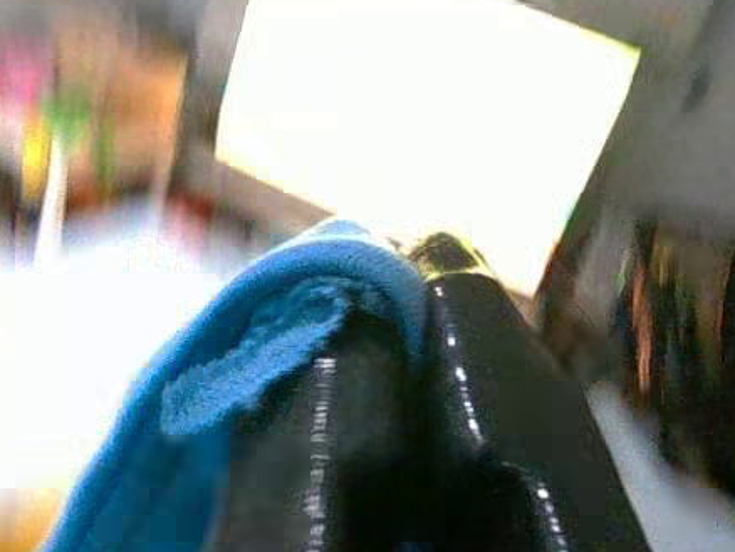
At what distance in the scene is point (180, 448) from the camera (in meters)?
0.07

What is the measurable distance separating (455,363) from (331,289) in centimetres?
1.4

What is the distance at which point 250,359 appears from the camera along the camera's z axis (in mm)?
66

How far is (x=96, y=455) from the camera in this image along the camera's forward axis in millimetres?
76

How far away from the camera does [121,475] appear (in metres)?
0.07

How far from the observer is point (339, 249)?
67 mm

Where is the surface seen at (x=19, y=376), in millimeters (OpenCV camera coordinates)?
(-243, 70, 467)

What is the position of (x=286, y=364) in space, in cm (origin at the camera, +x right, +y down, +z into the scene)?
(-0.8, 0.8, 6.4)

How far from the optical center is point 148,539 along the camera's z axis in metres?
0.07

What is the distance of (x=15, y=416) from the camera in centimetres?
43.5

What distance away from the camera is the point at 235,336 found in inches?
2.76

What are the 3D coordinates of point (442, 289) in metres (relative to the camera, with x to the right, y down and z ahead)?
(0.008, 0.001, 0.071)

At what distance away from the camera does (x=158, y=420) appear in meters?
0.07
